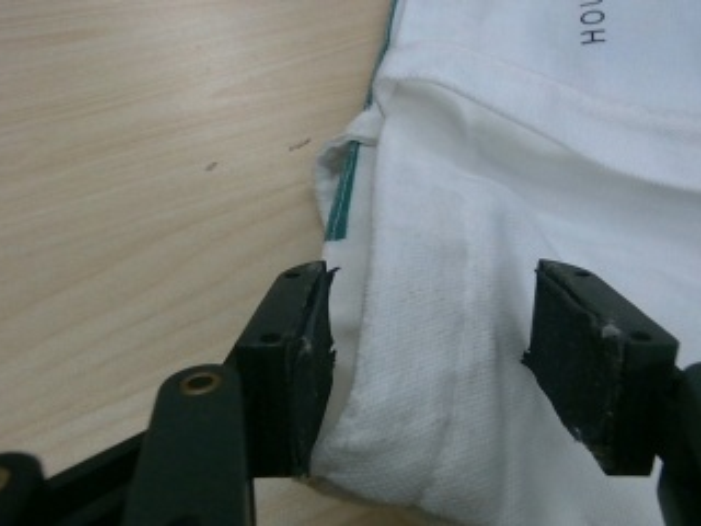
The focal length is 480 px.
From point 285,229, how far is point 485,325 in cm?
9.0

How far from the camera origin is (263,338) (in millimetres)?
74

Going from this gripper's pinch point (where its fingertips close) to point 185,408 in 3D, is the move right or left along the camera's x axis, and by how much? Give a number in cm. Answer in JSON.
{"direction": "left", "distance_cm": 4.1}

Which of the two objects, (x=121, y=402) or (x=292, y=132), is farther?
(x=292, y=132)

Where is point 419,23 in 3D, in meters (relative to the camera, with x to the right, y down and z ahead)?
(0.032, -0.110, 0.215)

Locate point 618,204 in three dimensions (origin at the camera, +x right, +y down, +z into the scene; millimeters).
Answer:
(96, -21, 162)

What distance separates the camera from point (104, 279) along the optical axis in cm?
16.2

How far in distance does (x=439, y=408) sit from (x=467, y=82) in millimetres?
118

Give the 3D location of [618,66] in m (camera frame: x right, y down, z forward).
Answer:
(0.119, -0.087, 0.199)

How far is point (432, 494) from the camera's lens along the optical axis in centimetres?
9.0

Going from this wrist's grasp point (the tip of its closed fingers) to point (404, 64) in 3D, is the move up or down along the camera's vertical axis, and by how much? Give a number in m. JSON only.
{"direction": "up", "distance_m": 0.077}

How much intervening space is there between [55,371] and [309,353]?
0.103m

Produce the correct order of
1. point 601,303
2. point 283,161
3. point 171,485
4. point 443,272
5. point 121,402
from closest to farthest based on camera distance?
1. point 171,485
2. point 601,303
3. point 443,272
4. point 121,402
5. point 283,161

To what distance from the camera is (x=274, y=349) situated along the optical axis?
0.071 meters

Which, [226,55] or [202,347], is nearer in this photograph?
[202,347]

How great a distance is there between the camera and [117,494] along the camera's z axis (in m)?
0.064

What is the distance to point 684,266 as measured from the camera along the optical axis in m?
0.152

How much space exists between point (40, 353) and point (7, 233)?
49 mm

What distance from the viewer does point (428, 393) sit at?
0.094 meters

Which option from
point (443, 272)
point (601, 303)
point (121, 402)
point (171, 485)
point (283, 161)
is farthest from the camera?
point (283, 161)

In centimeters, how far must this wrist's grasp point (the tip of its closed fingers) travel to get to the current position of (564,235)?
7.3

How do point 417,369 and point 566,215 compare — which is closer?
point 417,369

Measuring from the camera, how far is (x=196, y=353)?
148mm

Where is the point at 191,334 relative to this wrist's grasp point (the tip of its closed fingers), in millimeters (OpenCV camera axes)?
(-69, 14, 40)

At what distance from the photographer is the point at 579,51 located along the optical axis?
0.205 meters

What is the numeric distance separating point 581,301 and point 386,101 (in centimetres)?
10.7
